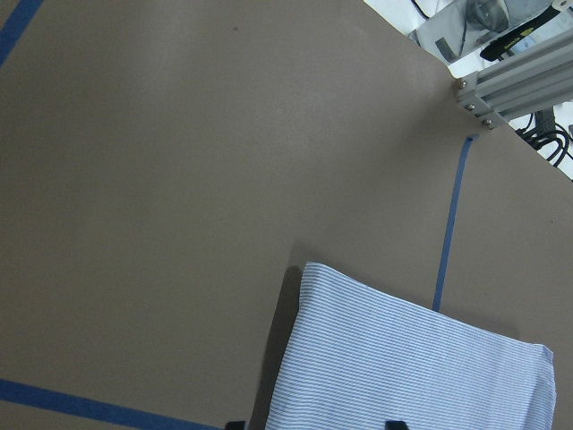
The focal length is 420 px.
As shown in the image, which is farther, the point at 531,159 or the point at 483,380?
the point at 531,159

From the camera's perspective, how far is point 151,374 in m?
0.262

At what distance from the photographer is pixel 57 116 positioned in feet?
0.834

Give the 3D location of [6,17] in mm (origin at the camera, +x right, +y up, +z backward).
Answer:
(-168, 120, -247)

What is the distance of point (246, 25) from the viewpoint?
336 millimetres

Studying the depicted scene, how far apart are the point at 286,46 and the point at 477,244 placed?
28.9cm

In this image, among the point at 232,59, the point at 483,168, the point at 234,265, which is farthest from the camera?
the point at 483,168

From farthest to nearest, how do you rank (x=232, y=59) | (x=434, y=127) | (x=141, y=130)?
(x=434, y=127) > (x=232, y=59) > (x=141, y=130)

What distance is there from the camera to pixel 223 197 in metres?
0.305

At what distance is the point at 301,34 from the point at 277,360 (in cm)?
27.2

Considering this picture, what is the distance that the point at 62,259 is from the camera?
0.245 m

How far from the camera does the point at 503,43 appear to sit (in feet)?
1.599

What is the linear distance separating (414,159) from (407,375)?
20.5 centimetres

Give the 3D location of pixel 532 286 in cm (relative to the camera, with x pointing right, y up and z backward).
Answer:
(29.4, -8.2, -49.8)

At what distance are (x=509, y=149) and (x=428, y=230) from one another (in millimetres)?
192

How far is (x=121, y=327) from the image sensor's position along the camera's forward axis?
0.256 meters

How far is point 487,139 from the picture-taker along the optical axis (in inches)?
19.27

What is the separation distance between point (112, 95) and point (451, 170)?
0.340 metres

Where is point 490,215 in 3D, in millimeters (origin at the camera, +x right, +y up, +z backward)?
(230, 2, -472)

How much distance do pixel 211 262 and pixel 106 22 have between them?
17.6 centimetres

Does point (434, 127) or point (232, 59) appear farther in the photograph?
point (434, 127)

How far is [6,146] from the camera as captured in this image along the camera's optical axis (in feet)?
0.782

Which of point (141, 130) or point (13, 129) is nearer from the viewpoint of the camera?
point (13, 129)
